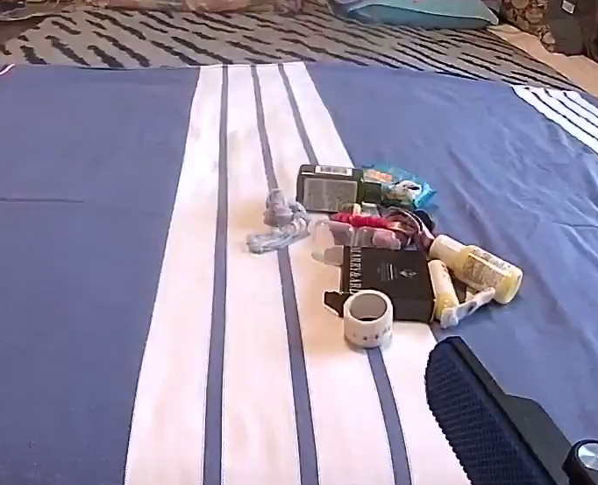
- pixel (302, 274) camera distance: 43.5 cm
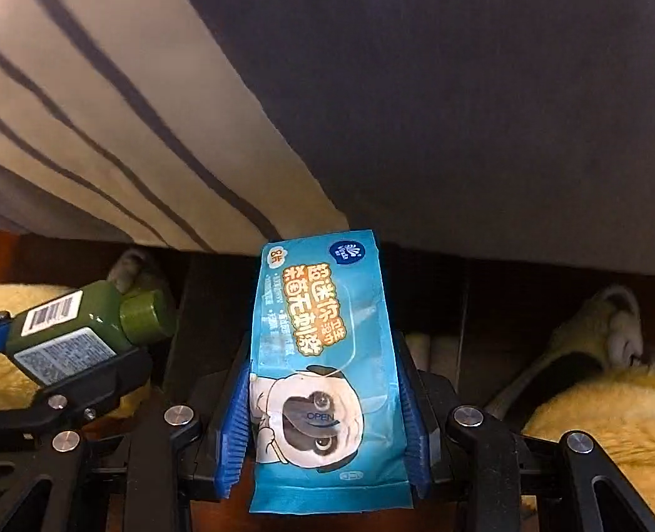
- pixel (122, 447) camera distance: 7.1 cm
